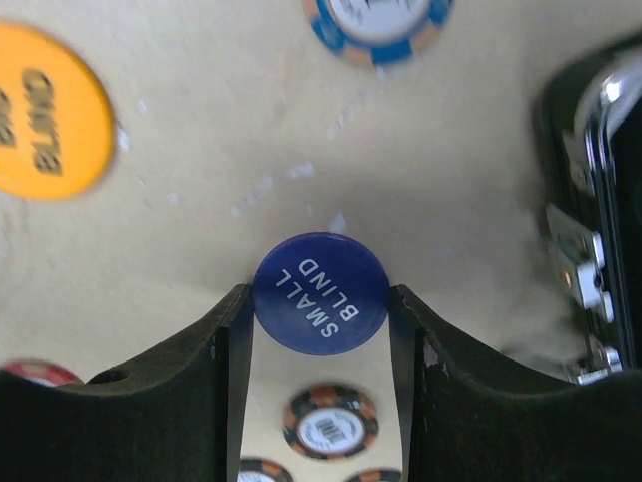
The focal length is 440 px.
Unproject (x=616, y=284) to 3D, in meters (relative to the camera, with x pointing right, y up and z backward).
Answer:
(0.077, -0.011, -0.112)

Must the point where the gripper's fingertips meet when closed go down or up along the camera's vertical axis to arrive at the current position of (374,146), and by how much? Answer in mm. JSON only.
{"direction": "up", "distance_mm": 46}

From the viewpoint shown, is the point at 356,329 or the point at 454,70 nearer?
the point at 454,70

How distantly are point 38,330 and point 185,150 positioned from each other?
0.093 metres

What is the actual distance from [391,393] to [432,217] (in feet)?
0.261

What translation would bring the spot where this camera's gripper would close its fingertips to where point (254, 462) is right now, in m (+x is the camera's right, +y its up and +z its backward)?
(-0.031, -0.083, -0.047)

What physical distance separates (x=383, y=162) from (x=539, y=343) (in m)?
0.097

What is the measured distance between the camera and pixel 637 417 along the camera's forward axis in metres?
0.034

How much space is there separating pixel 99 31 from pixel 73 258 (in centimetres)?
7.3

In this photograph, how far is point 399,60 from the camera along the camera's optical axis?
0.118 m

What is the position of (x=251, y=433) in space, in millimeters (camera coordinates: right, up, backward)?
(-30, -84, -188)

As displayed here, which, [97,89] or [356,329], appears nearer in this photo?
[97,89]

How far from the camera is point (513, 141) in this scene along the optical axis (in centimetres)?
13.0

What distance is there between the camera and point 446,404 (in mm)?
74

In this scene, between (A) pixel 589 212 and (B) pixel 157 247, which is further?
(B) pixel 157 247

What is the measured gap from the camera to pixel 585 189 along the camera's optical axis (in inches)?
4.15

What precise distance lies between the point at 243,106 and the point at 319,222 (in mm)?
42

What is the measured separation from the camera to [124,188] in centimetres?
13.5

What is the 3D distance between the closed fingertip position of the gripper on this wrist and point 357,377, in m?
0.046

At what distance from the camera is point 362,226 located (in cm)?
14.2

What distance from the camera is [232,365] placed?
0.340 feet

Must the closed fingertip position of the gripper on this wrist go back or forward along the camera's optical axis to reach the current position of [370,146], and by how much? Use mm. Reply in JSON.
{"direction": "back", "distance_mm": 19}

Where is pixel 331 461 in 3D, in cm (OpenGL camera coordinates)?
(0.5, -10.1, -19.7)

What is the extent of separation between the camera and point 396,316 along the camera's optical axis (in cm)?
12.6

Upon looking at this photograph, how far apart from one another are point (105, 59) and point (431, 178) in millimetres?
98
